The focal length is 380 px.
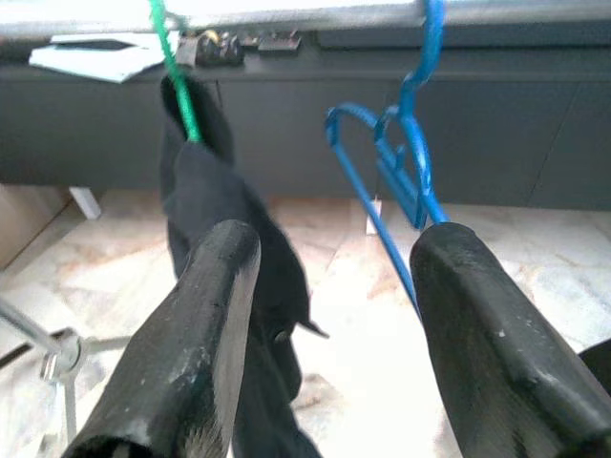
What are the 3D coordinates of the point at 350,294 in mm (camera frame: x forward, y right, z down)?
(1031, 122, 165)

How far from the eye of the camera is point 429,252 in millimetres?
88

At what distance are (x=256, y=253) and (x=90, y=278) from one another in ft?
3.851

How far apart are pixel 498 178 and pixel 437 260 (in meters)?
0.925

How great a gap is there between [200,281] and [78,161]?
1133 mm

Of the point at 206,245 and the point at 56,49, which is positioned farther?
the point at 56,49

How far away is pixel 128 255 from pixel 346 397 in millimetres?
756

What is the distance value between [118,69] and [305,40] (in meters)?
0.431

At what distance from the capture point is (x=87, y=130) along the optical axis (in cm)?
94.5

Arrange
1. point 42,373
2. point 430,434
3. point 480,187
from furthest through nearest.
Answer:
point 480,187
point 430,434
point 42,373

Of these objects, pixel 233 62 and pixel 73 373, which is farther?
pixel 233 62

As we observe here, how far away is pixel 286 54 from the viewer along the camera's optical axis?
868 mm

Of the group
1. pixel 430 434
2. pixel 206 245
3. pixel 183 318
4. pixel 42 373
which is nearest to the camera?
pixel 183 318

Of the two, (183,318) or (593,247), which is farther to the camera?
(593,247)

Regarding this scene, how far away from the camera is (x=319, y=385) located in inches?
33.45

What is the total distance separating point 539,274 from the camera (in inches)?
41.11

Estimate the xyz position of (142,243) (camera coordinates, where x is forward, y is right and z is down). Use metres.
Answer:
(1.184, -0.500, 0.034)

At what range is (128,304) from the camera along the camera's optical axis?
101.7 cm

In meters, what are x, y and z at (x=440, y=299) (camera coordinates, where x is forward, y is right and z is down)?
(0.082, 0.029, 0.014)

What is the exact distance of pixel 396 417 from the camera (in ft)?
2.617

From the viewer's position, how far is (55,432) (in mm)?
796

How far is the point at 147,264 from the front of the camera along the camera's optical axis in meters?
1.114
